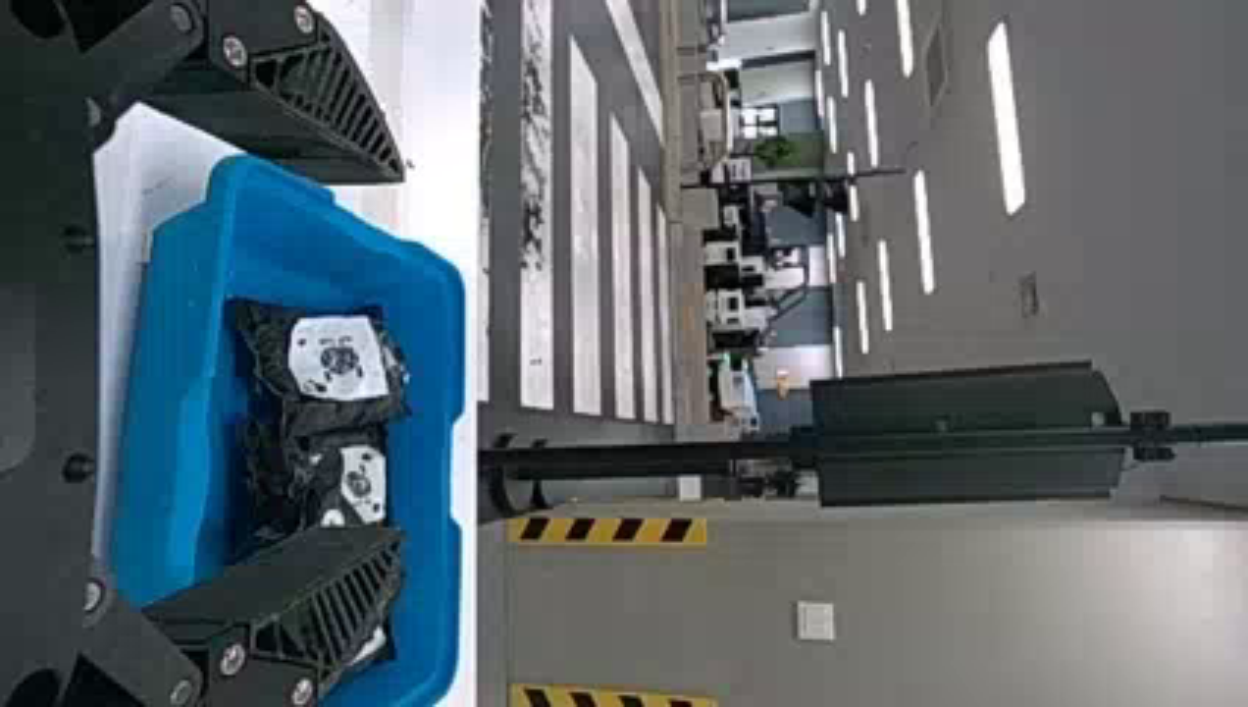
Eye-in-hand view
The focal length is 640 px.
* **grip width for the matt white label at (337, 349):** 5.8 cm
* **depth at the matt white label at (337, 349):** 41.7 cm
